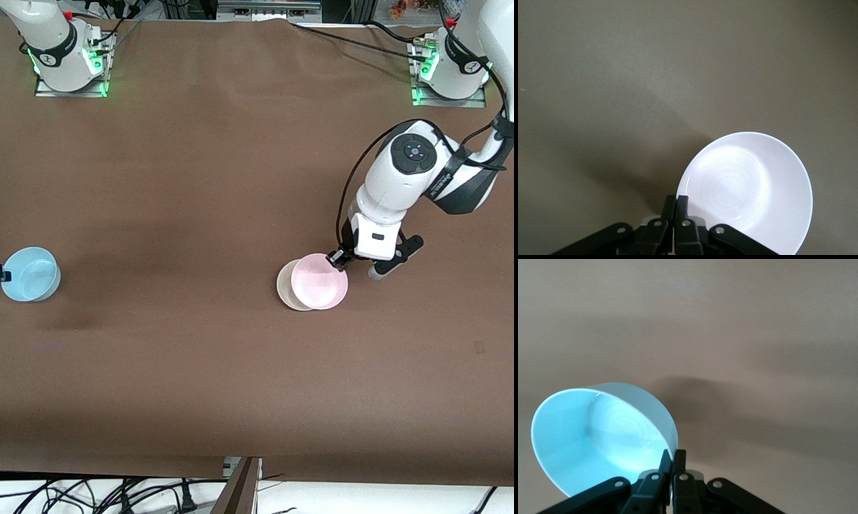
Looking through the camera, the pink bowl @ [746, 191] is about 200 mm away.
Looking through the camera, the spot at pixel [824, 188] is about 317 mm away.
Looking through the camera, the spot at pixel [718, 222] is about 198 mm away.
Looking through the camera, the spot at pixel [525, 127] is about 221 mm away.
Looking through the camera, the spot at pixel [531, 32] is about 217 mm away.
Looking through the camera, the spot at pixel [700, 51] is about 260 mm away.
Between the pink bowl @ [746, 191] and the spot at pixel [525, 127], the distance is 242 mm.
